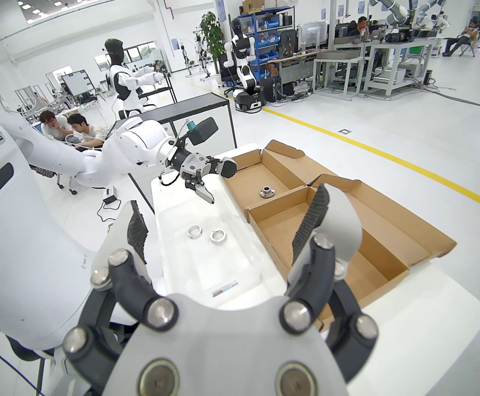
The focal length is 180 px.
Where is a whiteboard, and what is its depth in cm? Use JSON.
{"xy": [79, 83], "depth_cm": 405.6}
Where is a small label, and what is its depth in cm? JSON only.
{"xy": [234, 284], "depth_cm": 44.5}
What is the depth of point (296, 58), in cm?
351.7
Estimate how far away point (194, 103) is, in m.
1.125
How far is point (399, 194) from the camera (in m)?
1.475
